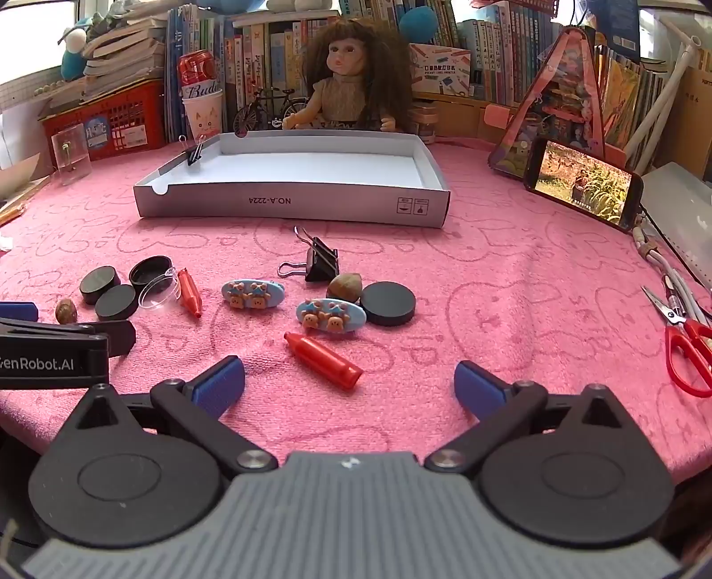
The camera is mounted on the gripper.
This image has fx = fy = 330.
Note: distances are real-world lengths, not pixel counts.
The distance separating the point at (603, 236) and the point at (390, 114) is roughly 364 millimetres.
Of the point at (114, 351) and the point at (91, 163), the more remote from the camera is the point at (91, 163).
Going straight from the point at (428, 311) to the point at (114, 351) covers 188 millimetres.
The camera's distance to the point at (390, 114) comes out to 482 millimetres.
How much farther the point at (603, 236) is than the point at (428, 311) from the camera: 105 millimetres.
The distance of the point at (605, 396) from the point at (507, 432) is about 35 millimetres.
